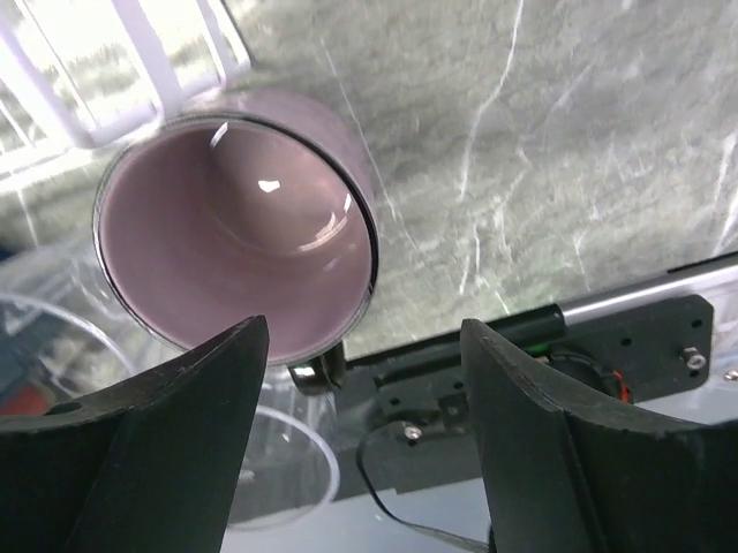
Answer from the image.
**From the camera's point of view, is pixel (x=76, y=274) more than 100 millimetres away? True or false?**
true

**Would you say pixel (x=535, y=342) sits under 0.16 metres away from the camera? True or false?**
false

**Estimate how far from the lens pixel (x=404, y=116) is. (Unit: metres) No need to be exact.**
around 0.21 metres

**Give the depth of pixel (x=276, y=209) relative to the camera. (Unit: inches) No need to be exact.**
around 9 inches

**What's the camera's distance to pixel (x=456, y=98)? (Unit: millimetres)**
around 204 millimetres

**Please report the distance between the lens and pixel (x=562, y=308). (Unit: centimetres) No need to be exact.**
around 26 centimetres

